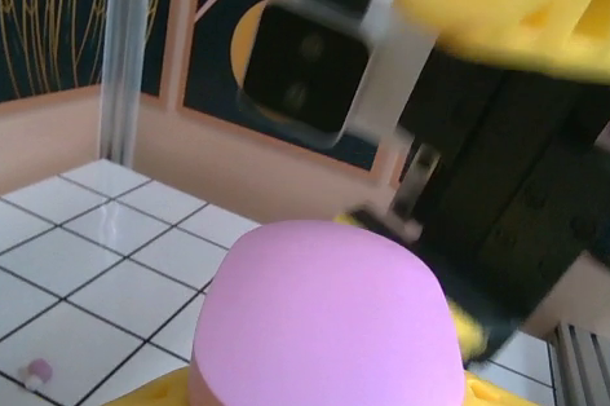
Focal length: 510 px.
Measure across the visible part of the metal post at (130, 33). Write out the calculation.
Real size ~ 5.7 cm
Endpoints: (105, 31), (145, 35)
Size in the image = sqrt((145 - 105)**2 + (35 - 31)**2) = 40 px
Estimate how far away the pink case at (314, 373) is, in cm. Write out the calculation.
Real size ~ 3.6 cm
Endpoints: (190, 373), (463, 373)
Size in the image = 463 - 190 = 273 px
Distance from the camera = focal length * real size / size in the image = 510 * 3.6 / 273 = 6.7 cm
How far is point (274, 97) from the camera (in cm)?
18.6
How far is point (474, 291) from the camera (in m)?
0.157
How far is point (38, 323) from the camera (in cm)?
47.1
